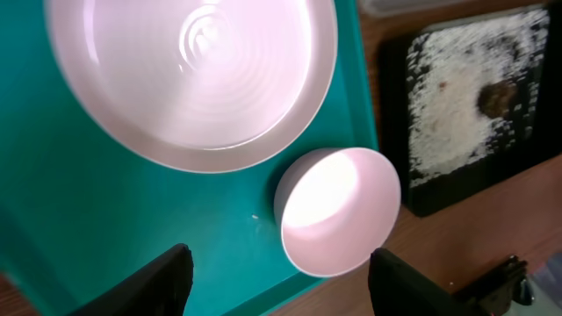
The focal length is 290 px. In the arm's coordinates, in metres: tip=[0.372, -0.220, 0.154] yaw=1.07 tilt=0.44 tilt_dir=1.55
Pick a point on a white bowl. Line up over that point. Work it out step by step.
White bowl: pixel (336, 207)
Where the gripper would land: (210, 158)
Offset right in the image ≈ 0.127 m
Offset up in the image ≈ -0.068 m
Image right, in the arm's axes = (cos(yaw), sin(yaw)) = (cos(1.07), sin(1.07)) = (0.480, 0.877)
Image up, in the arm's axes = (-sin(yaw), cos(yaw)) = (-0.877, 0.480)
Move = offset right · image right + offset up · image up = 0.127 · (0.480, 0.877) + (-0.068) · (-0.877, 0.480) = (0.121, 0.079) m
New position = tip + move = (0.372, -0.220) + (0.121, 0.079) = (0.493, -0.141) m
Distance to move = √(0.121² + 0.079²) = 0.145 m
Lined up before moving (within 0.02 m)? 0.145 ≥ 0.02, so no
